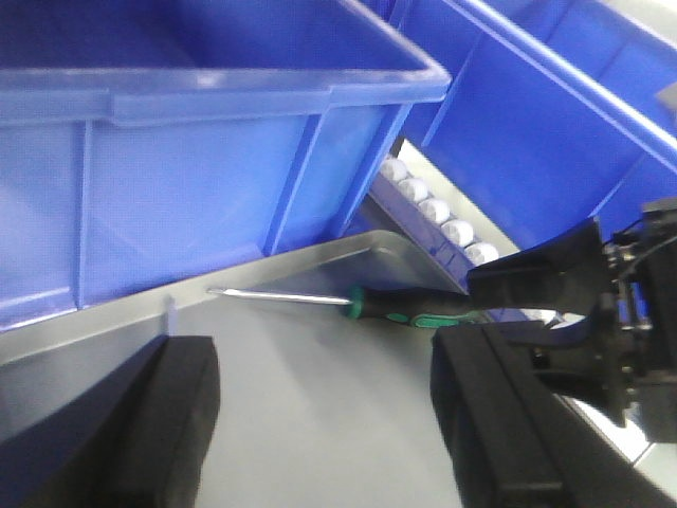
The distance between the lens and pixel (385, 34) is 0.39 m.
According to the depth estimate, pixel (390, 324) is 0.39 m from the camera.
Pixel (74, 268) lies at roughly 0.31 m from the camera.
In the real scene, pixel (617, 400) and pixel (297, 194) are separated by 0.23 m, point to point.
